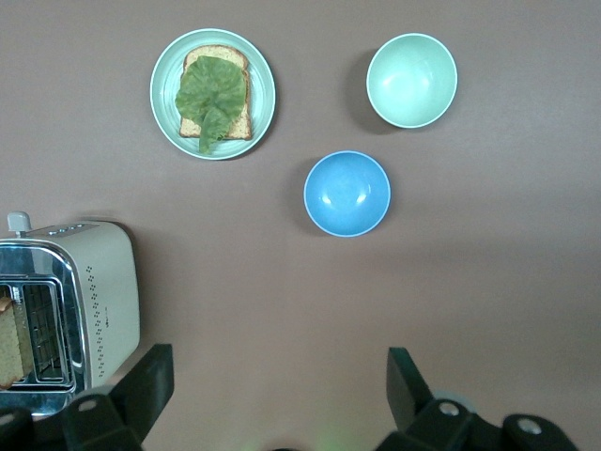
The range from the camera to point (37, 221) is 25 inches.
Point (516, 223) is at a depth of 25 inches.
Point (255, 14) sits 23 inches from the camera.
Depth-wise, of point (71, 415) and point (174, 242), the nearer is point (71, 415).
